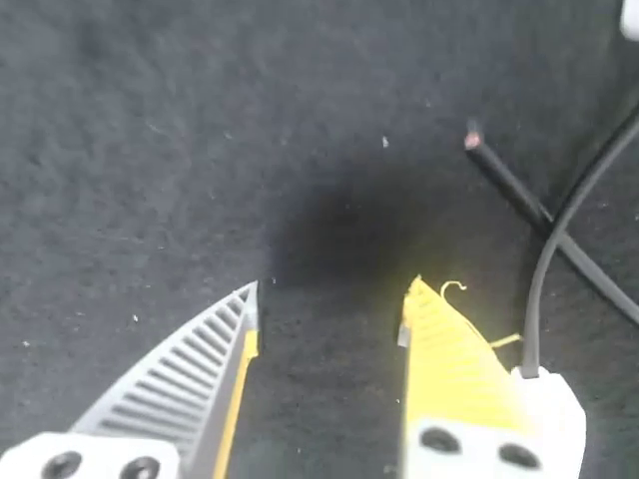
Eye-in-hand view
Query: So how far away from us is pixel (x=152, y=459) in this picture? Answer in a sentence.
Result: Seen from the camera, pixel (x=152, y=459) lies at a depth of 6.9 centimeters.
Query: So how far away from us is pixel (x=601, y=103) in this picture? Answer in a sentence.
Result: Seen from the camera, pixel (x=601, y=103) lies at a depth of 10.7 centimeters.
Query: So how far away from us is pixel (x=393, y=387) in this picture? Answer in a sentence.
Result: Seen from the camera, pixel (x=393, y=387) lies at a depth of 15.5 centimeters.
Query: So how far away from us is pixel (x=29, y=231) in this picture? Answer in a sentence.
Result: Seen from the camera, pixel (x=29, y=231) lies at a depth of 12.3 centimeters.
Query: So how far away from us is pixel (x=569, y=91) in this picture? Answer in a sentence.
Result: Seen from the camera, pixel (x=569, y=91) lies at a depth of 10.6 centimeters.
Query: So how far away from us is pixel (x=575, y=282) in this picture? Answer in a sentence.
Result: Seen from the camera, pixel (x=575, y=282) lies at a depth of 13.3 centimeters.
